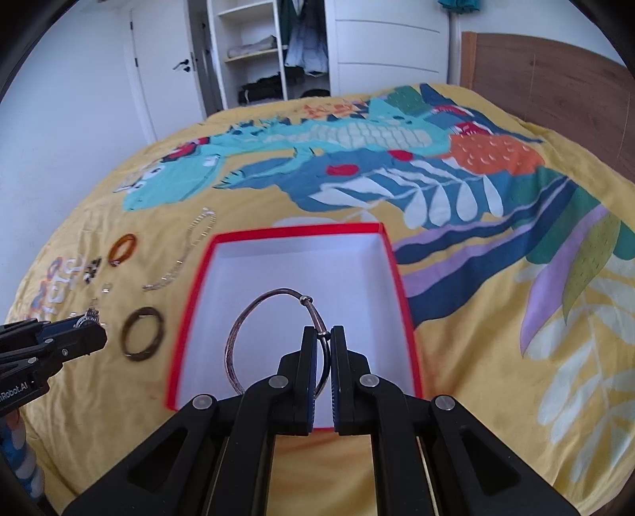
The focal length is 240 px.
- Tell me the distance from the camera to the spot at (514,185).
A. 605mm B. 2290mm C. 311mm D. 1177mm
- C
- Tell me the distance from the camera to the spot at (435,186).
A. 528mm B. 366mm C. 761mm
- B
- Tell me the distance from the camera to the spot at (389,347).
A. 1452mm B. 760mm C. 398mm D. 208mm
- D
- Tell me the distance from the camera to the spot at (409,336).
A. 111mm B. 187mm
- B
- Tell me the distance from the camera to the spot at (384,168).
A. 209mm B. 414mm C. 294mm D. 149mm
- B
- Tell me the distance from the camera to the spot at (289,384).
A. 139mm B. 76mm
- B
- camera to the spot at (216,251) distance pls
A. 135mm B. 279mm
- B
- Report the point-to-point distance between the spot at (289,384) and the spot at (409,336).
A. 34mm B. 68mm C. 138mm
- C
